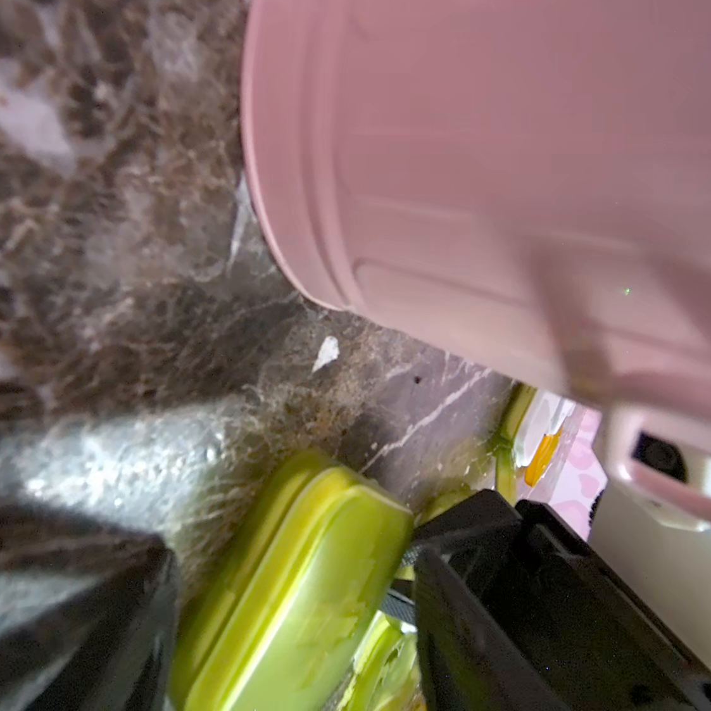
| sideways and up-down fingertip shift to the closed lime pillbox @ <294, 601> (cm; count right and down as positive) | [0.0, 1.3] |
